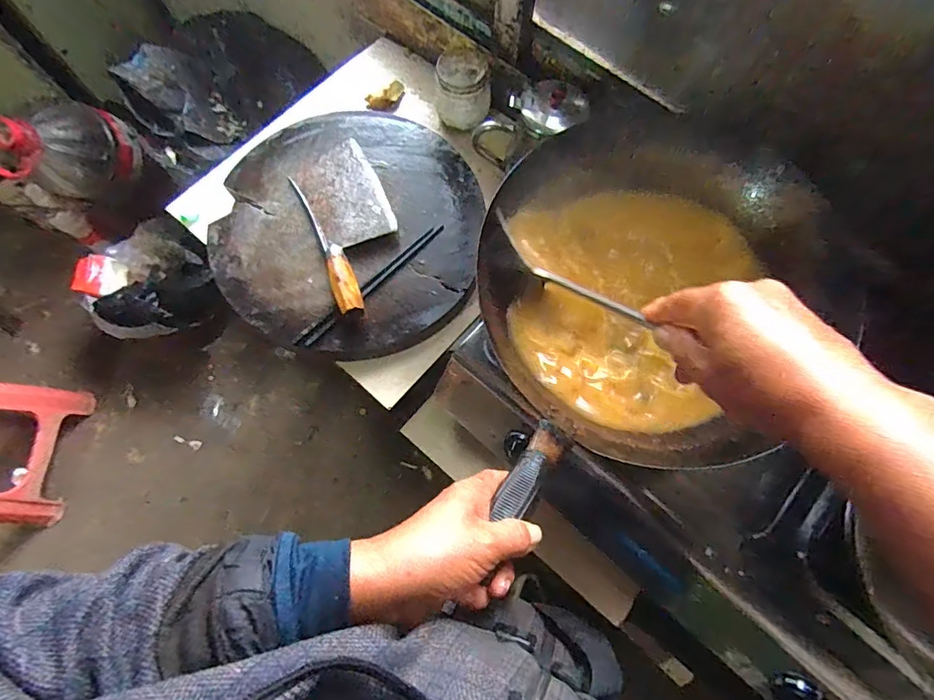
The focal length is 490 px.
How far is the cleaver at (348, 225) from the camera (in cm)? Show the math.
Opposite edges: (306, 162), (363, 309)
Physical size ≈ 20.5 cm
Apparent size = √((363 − 306)² + (309 − 162)²) = 158 px
Depth = focal length × physical size ÷ apparent size = 490 × 20.5 ÷ 158 = 63.6 cm
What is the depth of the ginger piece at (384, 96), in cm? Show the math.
Opposite edges: (367, 108), (404, 87)
Physical size ≈ 6.7 cm
Apparent size = √((404 − 367)² + (108 − 87)²) = 43 px
Depth = focal length × physical size ÷ apparent size = 490 × 6.7 ÷ 43 = 76.3 cm
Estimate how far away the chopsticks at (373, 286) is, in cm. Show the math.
Opposite edges: (297, 346), (444, 228)
Physical size ≈ 24.0 cm
Apparent size = √((444 − 297)² + (346 − 228)²) = 189 px
Depth = focal length × physical size ÷ apparent size = 490 × 24.0 ÷ 189 = 62.2 cm
